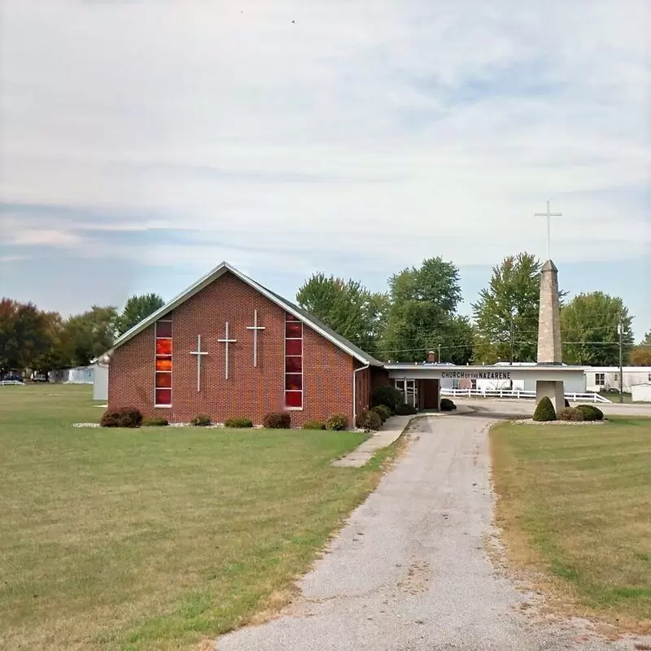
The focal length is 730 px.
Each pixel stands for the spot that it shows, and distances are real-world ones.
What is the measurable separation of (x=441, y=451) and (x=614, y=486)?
803cm

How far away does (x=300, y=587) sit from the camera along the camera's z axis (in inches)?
323

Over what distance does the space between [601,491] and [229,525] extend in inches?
350

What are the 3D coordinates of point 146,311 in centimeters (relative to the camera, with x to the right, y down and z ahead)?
(-1357, -108, 5544)

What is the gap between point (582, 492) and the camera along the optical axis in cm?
1602

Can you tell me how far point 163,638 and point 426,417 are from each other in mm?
35652

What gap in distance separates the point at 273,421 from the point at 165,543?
22.1 meters

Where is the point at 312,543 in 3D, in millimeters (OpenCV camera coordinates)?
(-190, 3094, 10383)

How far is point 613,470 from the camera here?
64.6 feet

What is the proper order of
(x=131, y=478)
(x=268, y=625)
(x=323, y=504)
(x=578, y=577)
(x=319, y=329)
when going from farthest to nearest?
(x=319, y=329) > (x=131, y=478) > (x=323, y=504) > (x=578, y=577) > (x=268, y=625)

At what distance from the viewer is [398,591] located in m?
8.09

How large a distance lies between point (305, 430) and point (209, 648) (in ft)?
84.2

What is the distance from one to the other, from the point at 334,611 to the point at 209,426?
2612 centimetres

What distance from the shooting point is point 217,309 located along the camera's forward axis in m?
34.6

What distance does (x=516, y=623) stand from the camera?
23.3 feet

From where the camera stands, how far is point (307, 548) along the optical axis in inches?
397

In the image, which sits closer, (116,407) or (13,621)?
(13,621)

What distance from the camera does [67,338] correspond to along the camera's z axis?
61.4ft

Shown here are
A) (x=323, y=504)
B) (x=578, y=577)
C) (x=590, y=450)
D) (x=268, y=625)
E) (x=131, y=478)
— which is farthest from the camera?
(x=590, y=450)

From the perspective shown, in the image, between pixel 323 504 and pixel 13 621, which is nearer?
pixel 13 621

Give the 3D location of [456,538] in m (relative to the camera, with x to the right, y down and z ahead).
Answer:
(2.00, 3.24, 11.15)

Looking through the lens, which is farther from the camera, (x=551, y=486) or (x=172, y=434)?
(x=172, y=434)

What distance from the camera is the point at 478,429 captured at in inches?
1334
